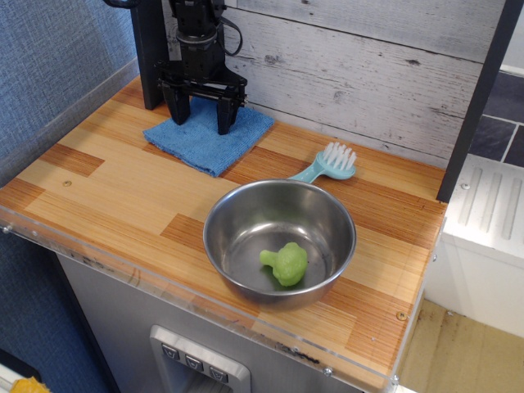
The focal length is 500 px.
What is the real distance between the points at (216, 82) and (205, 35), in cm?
5.0
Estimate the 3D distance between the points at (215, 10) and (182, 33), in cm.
3.9
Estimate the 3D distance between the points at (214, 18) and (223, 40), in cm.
5.0
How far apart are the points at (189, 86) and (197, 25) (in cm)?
7.9
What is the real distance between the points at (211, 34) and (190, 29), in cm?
2.2
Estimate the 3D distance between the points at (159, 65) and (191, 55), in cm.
5.2
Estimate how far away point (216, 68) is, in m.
0.524
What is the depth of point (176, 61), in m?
0.535
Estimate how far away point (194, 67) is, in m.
0.507
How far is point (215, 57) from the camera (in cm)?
51.5
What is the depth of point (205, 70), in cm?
50.4
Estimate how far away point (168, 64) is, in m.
0.532
